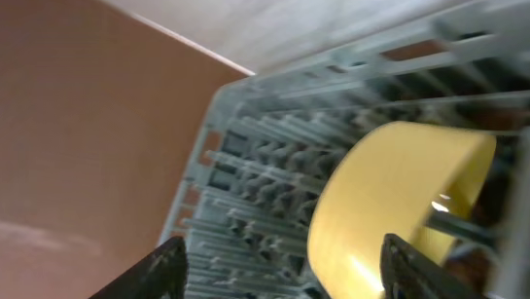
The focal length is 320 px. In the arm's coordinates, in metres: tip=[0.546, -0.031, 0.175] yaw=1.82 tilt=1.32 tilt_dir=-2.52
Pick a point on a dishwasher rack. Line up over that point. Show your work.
Dishwasher rack: at (473, 69)
Spot straight below the gripper: below the image
Error right in the image ≈ 0.043 m
Error up in the image ≈ 0.133 m
Image right, in the arm's axes = (cos(yaw), sin(yaw)) = (cos(1.82), sin(1.82)) = (-0.247, 0.969)
Image up, in the arm's axes = (-sin(yaw), cos(yaw)) = (-0.969, -0.247)
Move = error right × image right + error up × image up = 0.043 × (-0.247, 0.969) + 0.133 × (-0.969, -0.247) = (-0.139, 0.009) m
New position = tip + move = (0.546, -0.031) + (-0.139, 0.009) = (0.407, -0.022) m
Distance to move = √((-0.139)² + 0.009²) = 0.139 m
Lined up already (within 0.02 m)? 0.139 ≥ 0.02, so no
